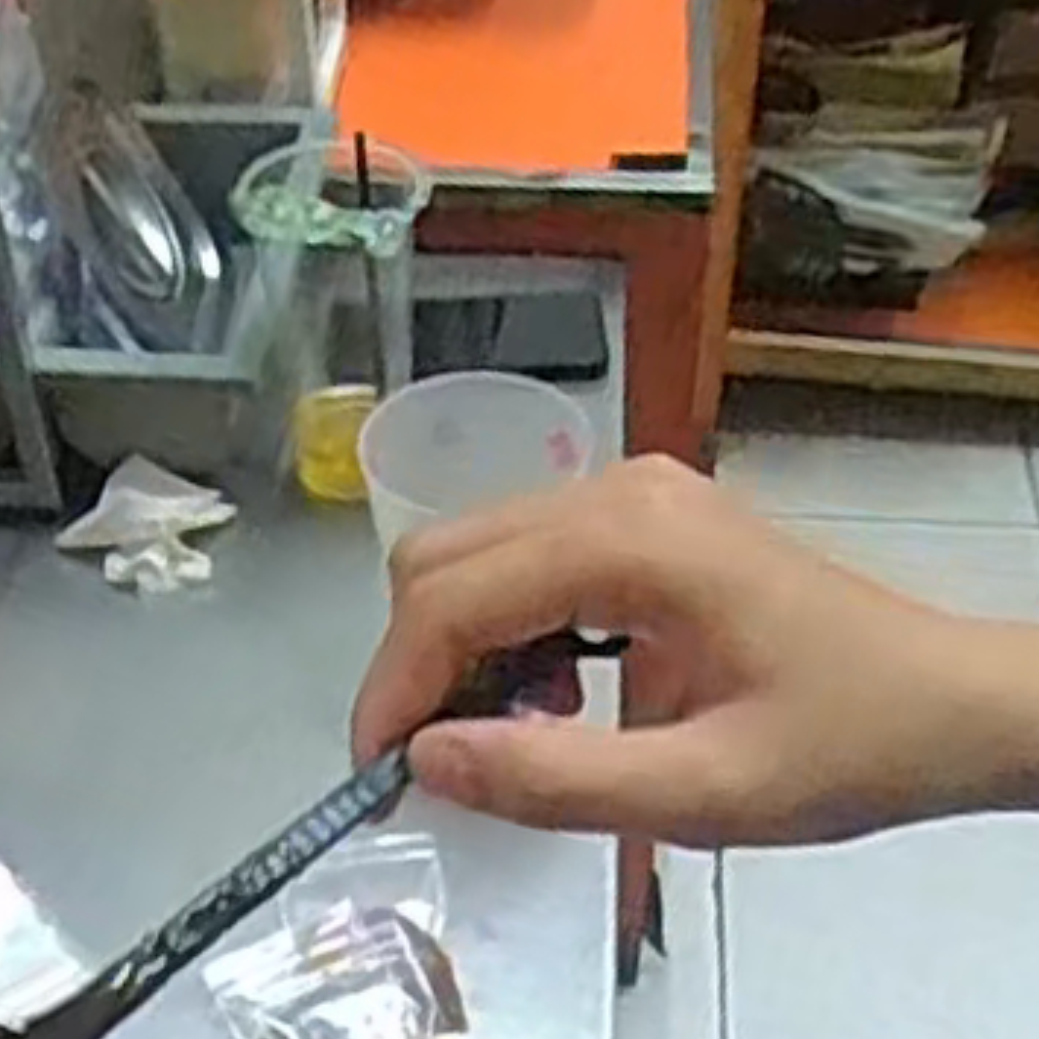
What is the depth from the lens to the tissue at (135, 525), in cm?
93.6
